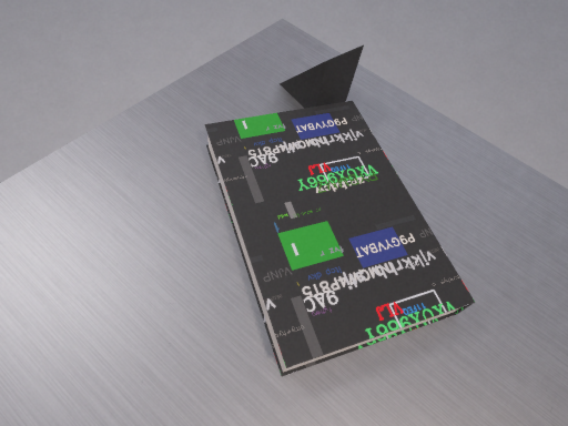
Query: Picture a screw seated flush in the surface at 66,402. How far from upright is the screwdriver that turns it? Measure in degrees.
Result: 0
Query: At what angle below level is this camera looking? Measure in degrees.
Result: 57
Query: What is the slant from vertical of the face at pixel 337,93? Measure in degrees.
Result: 0
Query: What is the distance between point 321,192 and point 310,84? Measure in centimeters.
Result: 11
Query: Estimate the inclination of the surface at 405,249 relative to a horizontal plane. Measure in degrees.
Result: 0
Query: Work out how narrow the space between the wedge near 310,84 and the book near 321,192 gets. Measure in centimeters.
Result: 1
